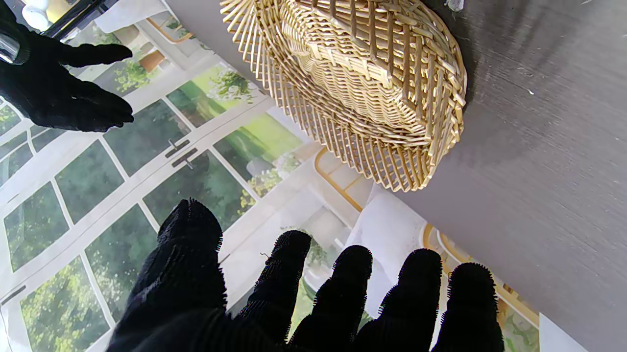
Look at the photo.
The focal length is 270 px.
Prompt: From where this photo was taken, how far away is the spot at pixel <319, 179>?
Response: roughly 60.4 cm

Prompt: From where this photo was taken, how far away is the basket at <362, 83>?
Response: roughly 30.4 cm

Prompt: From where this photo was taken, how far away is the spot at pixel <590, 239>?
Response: roughly 23.5 cm

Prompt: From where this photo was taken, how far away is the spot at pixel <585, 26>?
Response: roughly 13.4 cm

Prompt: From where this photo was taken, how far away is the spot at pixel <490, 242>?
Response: roughly 38.6 cm

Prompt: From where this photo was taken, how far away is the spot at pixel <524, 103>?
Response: roughly 19.1 cm

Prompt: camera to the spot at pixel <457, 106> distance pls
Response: roughly 19.6 cm

